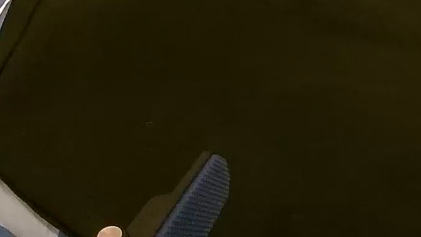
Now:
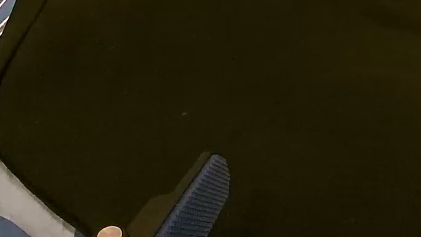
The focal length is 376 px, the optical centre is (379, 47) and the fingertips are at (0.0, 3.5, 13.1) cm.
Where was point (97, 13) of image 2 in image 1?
[74, 39]
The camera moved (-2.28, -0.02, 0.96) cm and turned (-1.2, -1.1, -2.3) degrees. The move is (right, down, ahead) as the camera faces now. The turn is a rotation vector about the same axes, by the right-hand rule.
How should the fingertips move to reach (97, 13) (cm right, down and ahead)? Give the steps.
In image 1: (74, 39)
Lens distortion: too large to triangulate
Depth ≈ 15.0 cm
Right of the camera ≈ -14.2 cm
Down from the camera ≈ -1.7 cm
Offset = (right, down, depth) - fingertips = (-14.2, -1.7, 15.0) - (0.0, 3.5, 13.1) = (-14.2, -5.2, 1.9) cm
If I closed now, would that point be between the fingertips? no
